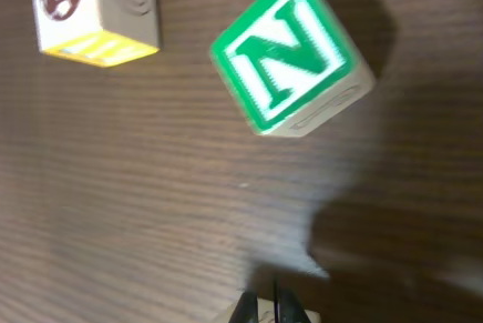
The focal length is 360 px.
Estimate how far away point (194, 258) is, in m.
0.143
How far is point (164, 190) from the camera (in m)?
0.146
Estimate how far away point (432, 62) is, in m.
0.099
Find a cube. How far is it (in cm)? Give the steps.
Pixel: (288, 60)
Endpoints: (234, 97), (341, 25)
Apparent size = sqrt((341 - 234)**2 + (97 - 25)**2) = 129 px
Physical size ~ 3.0 cm
Depth = focal length * physical size / apparent size = 360 * 3.0 / 129 = 8.4 cm
